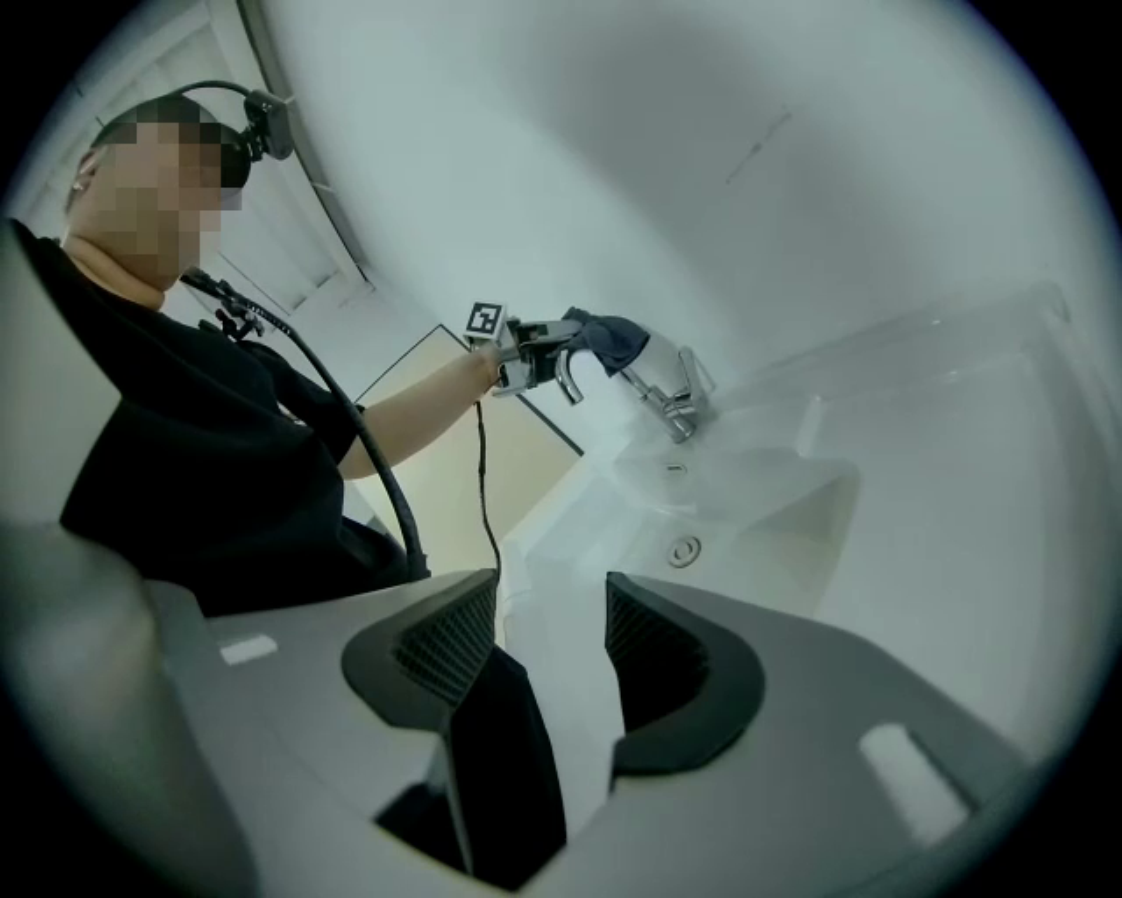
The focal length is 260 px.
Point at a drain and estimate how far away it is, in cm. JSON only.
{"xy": [684, 553], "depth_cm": 43.5}
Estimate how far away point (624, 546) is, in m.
0.56
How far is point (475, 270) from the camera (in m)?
0.66
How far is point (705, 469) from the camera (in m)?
0.38
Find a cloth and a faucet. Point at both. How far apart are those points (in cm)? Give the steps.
Cloth: at (617, 341), depth ≈ 41.2 cm
Faucet: at (675, 413), depth ≈ 42.4 cm
Offset across the image ≈ 15.4 cm
Depth offset = 42.4 − 41.2 = 1.2 cm
Distance = √(offset across the image² + depth offset²) = √(15.4² + 1.2²) = 15.4 cm
